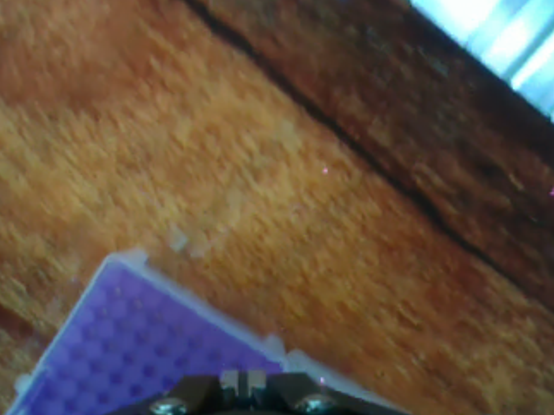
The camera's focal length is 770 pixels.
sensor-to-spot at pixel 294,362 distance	34.1cm
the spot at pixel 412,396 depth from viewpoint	34.3cm
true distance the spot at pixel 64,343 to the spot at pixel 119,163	8.3cm
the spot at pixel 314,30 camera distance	33.7cm
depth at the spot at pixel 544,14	33.8cm
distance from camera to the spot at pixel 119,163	33.8cm
